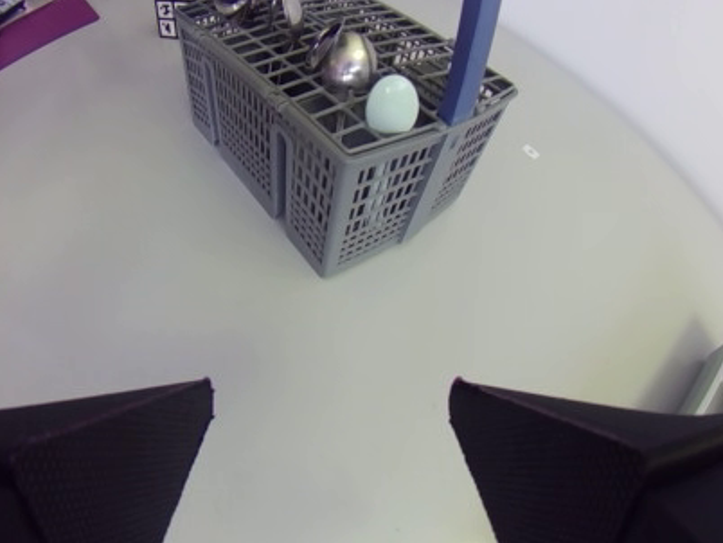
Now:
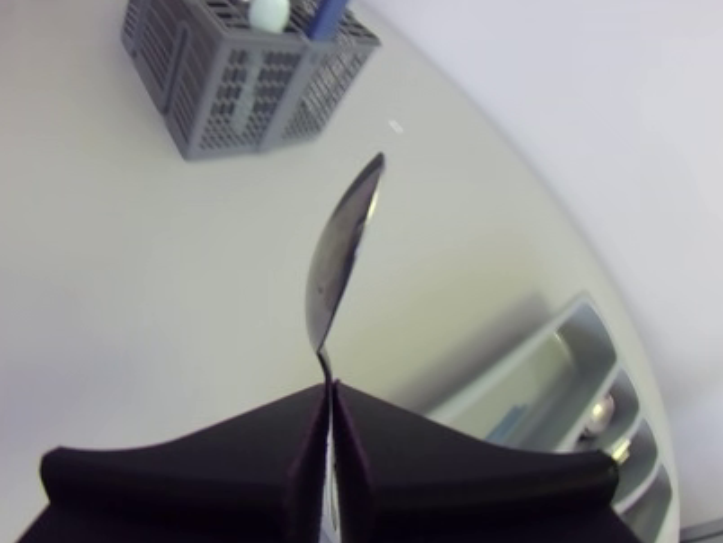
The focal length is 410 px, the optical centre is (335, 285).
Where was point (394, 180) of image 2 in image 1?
[547, 228]
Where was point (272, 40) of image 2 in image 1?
[404, 145]
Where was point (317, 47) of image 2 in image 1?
[457, 129]
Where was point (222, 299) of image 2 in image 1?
[400, 443]
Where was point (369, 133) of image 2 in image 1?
[508, 171]
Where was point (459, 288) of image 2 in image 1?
[628, 346]
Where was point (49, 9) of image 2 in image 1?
[100, 100]
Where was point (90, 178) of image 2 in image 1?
[219, 328]
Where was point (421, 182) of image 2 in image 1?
[573, 219]
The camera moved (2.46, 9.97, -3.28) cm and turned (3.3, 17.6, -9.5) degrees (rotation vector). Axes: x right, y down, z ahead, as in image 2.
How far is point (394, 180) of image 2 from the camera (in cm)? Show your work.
Same point in image 1: (547, 228)
Lens distortion: too large to triangulate
Depth by eye ≈ 40.6 cm
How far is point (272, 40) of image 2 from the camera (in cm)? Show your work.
Same point in image 1: (404, 145)
Lens distortion: too large to triangulate
Depth by eye ≈ 22.2 cm
